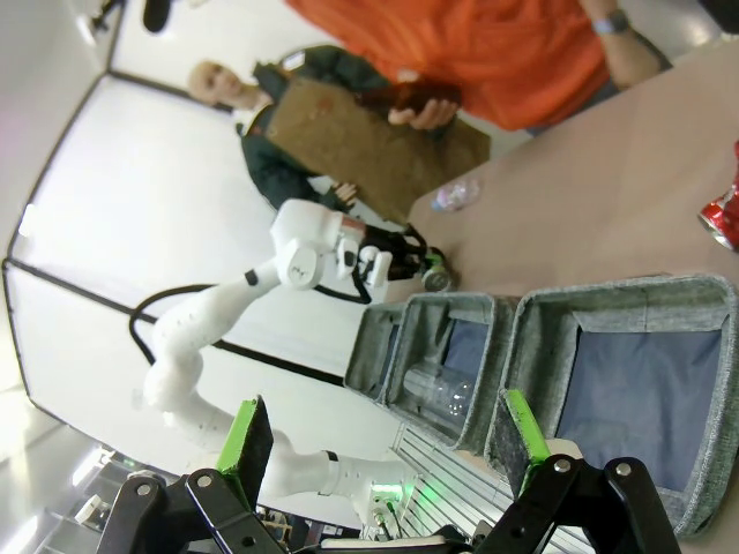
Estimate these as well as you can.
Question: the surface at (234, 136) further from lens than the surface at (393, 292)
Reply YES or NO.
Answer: YES.

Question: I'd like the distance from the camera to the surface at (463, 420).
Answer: Approx. 57 centimeters.

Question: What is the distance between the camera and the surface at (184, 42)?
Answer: Approx. 138 centimeters.

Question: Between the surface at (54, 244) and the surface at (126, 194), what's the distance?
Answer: Approx. 36 centimeters.

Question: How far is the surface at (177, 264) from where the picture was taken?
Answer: Approx. 143 centimeters.

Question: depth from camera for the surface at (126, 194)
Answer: Approx. 141 centimeters.

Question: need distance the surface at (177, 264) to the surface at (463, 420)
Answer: Approx. 123 centimeters.

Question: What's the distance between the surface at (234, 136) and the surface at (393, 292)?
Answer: Approx. 91 centimeters.

